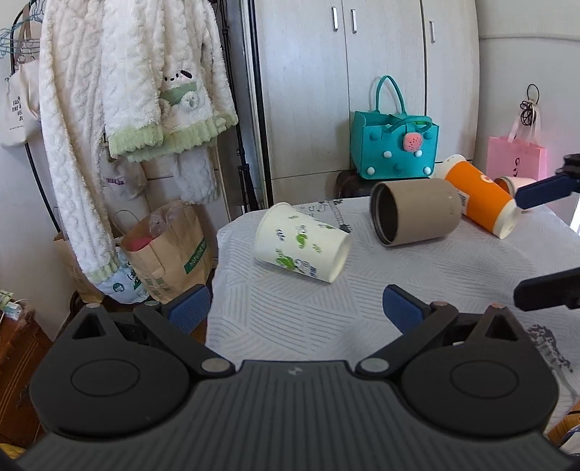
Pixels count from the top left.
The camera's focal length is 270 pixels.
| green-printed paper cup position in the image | 302,247 |
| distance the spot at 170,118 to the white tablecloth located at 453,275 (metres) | 0.627 |
